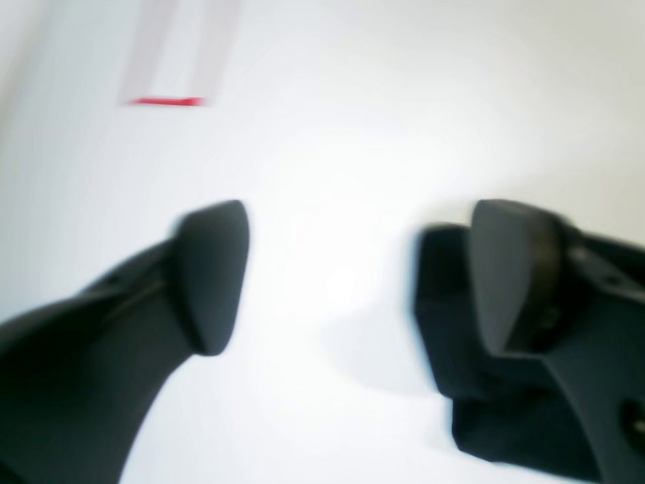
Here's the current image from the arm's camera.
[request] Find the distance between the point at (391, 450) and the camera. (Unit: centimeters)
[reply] 23.0 centimeters
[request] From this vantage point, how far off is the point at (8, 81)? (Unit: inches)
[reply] 19.1 inches
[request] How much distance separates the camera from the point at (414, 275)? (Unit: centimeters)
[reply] 26.3 centimeters
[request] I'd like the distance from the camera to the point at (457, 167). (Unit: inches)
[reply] 11.1 inches
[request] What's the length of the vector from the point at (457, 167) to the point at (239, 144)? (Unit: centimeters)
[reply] 20.1 centimeters
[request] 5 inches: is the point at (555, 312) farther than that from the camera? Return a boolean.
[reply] False
